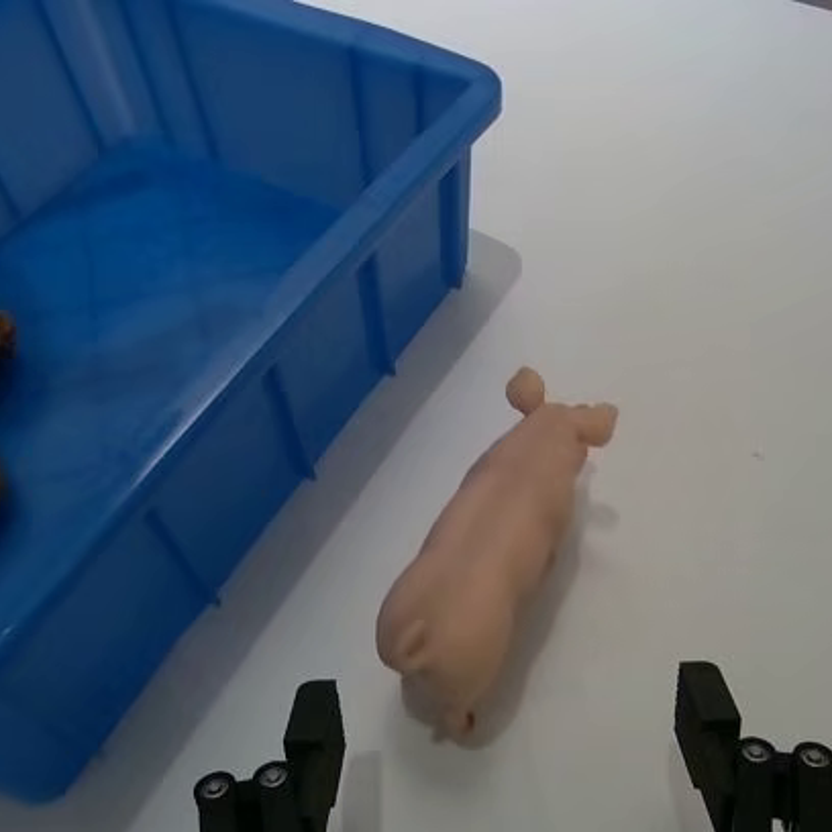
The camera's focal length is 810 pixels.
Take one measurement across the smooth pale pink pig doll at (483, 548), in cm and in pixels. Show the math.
Real span ≈ 8.8 cm
Opposite edges: (414, 704), (551, 399)
Span in the image = sqrt((551 - 414)^2 + (704 - 399)^2) = 334 px
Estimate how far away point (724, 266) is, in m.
0.303
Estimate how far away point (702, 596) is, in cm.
23.0
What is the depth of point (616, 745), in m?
0.206
